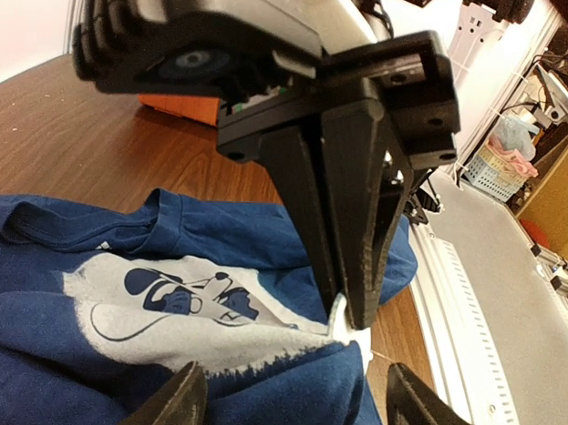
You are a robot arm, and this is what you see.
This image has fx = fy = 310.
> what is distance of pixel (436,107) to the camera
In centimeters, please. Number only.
10.1
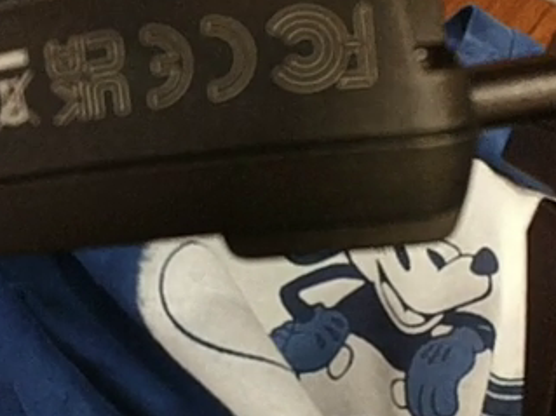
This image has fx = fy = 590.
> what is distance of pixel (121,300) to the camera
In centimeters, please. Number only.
15.2
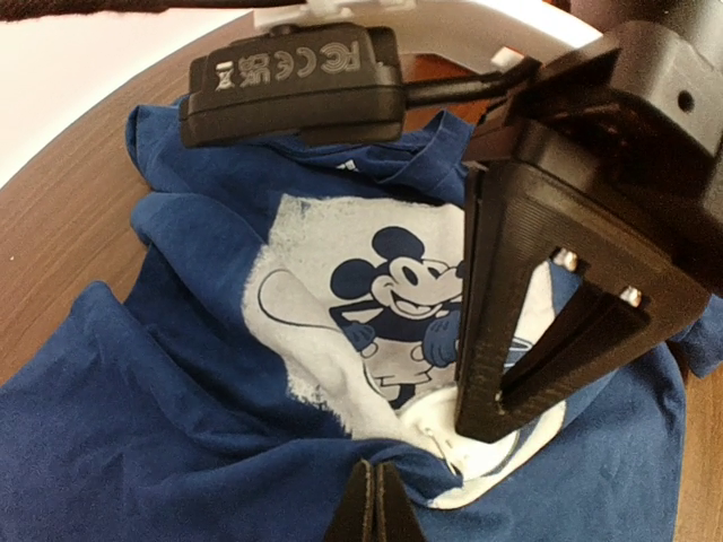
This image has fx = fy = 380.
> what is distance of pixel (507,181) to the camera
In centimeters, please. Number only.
7.2
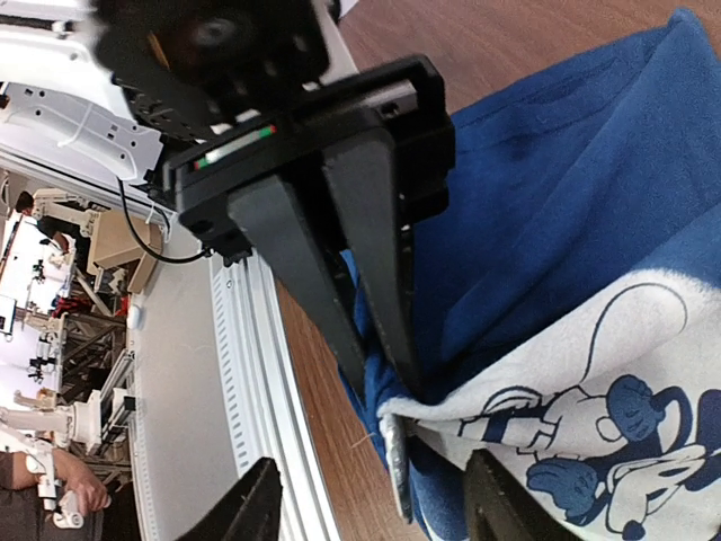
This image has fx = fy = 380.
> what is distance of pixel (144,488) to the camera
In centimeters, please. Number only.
53.6
